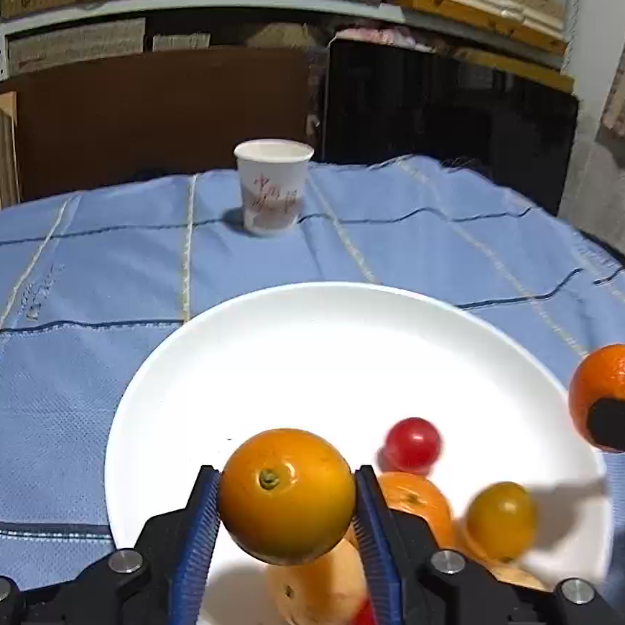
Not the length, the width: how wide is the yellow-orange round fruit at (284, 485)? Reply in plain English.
The estimated width of the yellow-orange round fruit at (284, 485) is 0.033 meters.
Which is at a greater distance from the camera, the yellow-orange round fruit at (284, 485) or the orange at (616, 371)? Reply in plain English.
Depth comparison of the yellow-orange round fruit at (284, 485) and the orange at (616, 371): the farther is the orange.
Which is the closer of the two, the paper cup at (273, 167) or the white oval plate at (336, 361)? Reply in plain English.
Checking the paper cup at (273, 167) against the white oval plate at (336, 361), the one with less depth is the white oval plate.
